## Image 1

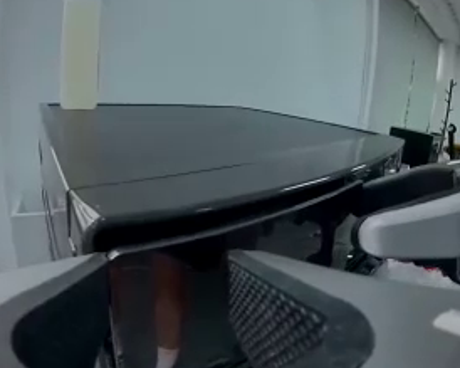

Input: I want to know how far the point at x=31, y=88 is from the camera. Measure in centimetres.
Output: 59.8
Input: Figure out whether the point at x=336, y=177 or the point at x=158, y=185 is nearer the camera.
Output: point at x=158, y=185
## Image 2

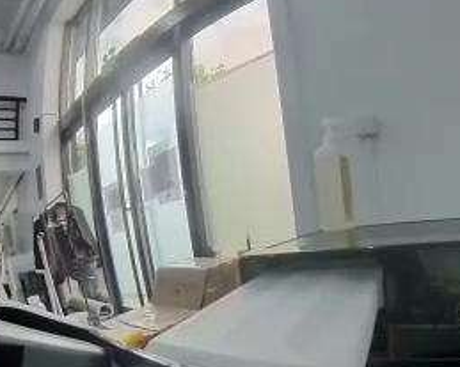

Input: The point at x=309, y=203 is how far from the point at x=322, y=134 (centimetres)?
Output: 30.3
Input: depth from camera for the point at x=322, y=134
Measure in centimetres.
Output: 113.5
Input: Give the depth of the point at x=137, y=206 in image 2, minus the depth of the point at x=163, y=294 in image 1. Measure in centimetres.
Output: 234.2
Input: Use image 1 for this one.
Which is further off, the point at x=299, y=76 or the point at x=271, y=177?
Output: point at x=299, y=76
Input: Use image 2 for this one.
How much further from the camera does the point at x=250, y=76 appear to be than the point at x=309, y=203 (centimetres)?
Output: 64.8
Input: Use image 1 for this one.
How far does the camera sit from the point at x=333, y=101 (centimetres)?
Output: 159.3
